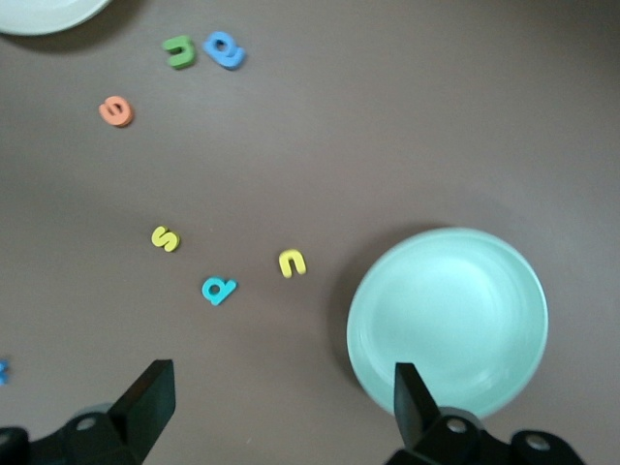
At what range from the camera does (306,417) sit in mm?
400

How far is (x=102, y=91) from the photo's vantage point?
0.350 meters

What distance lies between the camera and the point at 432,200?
0.372m

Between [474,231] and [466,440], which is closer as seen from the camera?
[466,440]

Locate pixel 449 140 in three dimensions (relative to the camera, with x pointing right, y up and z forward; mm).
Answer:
(133, 91, 364)

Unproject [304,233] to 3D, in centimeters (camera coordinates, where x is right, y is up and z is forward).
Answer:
(-0.8, 0.0, 37.3)

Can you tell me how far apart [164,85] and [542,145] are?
0.371 m

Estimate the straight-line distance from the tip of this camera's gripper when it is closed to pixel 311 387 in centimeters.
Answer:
25.4

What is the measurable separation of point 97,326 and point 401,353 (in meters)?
0.314

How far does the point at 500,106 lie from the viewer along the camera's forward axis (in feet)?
1.185

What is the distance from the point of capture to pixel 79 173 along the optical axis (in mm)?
360

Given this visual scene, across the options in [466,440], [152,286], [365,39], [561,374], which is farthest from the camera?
[561,374]

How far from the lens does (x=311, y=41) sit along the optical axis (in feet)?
1.143

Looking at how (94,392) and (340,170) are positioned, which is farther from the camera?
(94,392)

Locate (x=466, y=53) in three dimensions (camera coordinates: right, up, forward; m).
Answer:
(0.146, 0.172, 0.354)

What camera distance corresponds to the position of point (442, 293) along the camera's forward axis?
0.379 meters

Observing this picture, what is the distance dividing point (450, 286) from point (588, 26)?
279mm

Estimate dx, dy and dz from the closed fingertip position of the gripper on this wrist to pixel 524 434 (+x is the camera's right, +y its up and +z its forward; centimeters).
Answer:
(6.8, 0.5, -6.3)

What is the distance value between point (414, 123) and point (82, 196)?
0.330 metres

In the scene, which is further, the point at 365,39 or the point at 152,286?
the point at 152,286

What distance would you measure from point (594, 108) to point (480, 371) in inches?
11.32

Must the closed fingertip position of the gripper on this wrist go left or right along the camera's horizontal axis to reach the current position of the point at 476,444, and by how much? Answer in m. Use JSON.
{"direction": "right", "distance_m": 0.054}

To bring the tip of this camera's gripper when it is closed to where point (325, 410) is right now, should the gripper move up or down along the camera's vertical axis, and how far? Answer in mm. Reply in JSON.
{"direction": "down", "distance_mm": 129}

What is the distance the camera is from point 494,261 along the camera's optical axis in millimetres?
371

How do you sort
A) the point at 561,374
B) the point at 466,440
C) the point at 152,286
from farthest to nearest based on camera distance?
the point at 561,374 → the point at 152,286 → the point at 466,440

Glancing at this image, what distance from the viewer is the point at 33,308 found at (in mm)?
377

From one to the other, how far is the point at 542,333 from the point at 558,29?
29.3 centimetres
